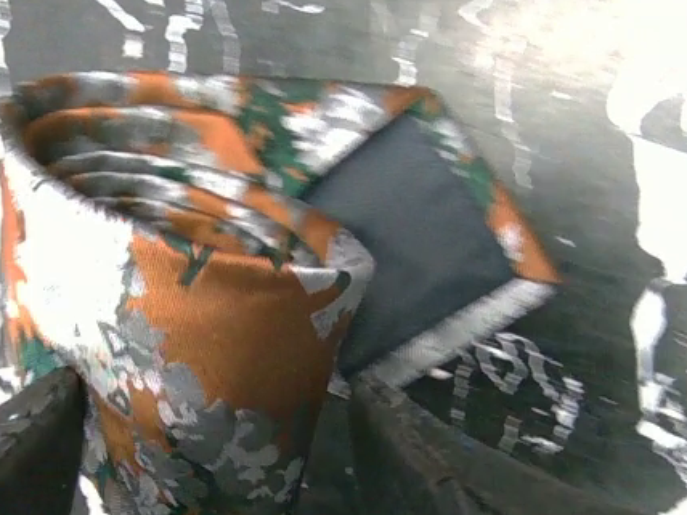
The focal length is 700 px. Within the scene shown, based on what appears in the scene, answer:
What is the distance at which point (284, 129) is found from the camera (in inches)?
6.66

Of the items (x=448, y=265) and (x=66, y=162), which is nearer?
(x=66, y=162)

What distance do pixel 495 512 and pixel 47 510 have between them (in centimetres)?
8.0

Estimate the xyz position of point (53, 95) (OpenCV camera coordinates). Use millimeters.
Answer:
(-62, -35, 143)

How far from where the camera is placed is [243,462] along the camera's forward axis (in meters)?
0.112

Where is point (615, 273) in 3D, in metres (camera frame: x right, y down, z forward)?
(0.061, 0.004, 0.172)

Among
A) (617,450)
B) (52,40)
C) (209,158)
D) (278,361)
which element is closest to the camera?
(278,361)

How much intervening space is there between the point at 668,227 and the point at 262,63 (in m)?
0.104

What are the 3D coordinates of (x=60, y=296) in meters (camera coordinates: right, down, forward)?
(-0.048, 0.006, 0.112)

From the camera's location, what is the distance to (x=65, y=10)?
0.643ft

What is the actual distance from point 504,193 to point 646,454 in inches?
2.79

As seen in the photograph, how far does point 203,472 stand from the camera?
0.363 feet

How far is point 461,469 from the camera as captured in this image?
0.093 meters

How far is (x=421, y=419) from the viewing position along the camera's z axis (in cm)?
11.4

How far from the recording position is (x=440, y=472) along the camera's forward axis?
93 mm

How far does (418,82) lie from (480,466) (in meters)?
0.107

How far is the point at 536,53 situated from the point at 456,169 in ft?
0.100

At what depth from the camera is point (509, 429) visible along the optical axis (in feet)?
0.600

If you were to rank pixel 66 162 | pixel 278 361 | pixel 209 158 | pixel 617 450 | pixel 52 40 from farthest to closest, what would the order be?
pixel 52 40
pixel 617 450
pixel 209 158
pixel 66 162
pixel 278 361

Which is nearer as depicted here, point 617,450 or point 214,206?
point 214,206

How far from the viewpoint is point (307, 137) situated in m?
0.174

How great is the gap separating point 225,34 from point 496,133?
0.074 m

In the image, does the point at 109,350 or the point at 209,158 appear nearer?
the point at 109,350
